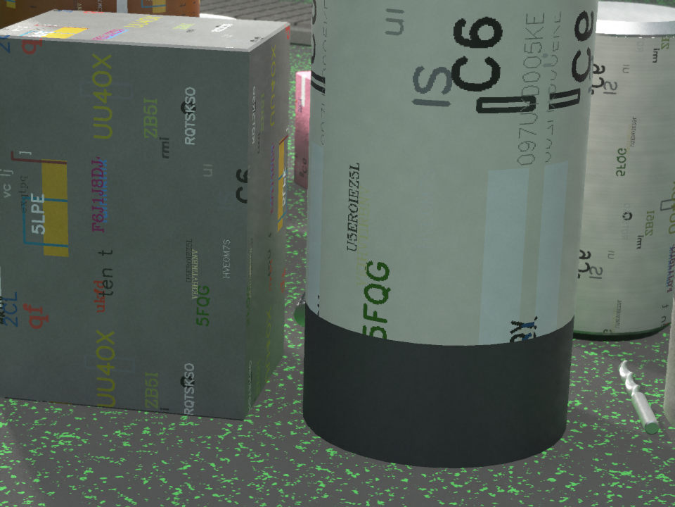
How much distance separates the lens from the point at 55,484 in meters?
0.470

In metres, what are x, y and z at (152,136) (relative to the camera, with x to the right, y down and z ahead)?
(-0.058, -0.037, 0.499)

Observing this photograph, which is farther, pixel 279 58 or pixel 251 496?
pixel 279 58

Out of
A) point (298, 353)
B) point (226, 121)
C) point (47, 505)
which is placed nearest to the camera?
point (47, 505)

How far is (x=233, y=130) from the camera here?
1.621ft

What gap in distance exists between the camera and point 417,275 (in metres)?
0.473

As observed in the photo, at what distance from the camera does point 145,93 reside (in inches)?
19.51

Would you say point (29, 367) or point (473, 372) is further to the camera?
point (29, 367)

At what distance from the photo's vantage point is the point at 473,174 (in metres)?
0.464

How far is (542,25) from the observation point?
458 millimetres

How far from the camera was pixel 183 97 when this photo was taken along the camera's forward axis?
0.494 metres

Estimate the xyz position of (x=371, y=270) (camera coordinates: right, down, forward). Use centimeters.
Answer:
(1.0, 0.5, 47.9)

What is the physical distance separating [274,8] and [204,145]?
890 mm

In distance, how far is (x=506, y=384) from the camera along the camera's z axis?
0.486 metres

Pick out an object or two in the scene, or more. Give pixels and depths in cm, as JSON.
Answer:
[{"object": "box", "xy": [143, 210], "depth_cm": 50.6}]

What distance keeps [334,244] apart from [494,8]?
0.089 meters

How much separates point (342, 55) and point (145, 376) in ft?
0.422
